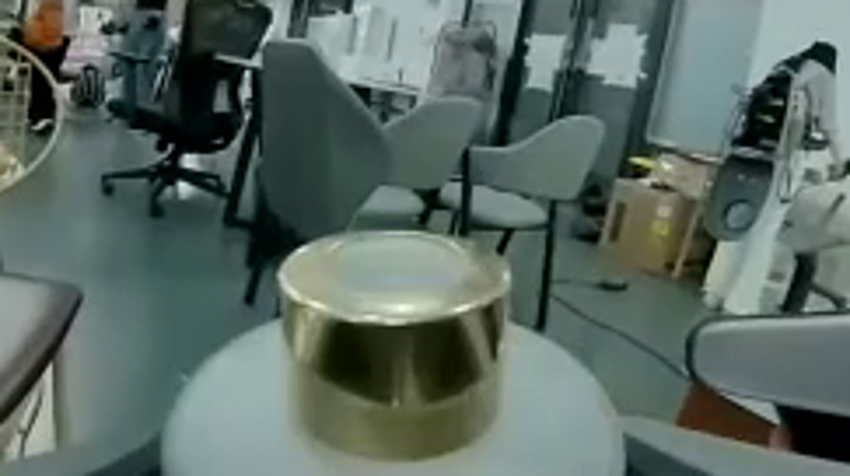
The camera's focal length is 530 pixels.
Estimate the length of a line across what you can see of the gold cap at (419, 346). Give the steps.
Physical size ≈ 2.5 cm
Edges: (288, 346), (505, 346)
Apparent size = 505 - 288 = 217 px
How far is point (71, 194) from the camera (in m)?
2.24
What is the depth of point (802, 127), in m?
2.21
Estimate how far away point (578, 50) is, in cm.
467.9
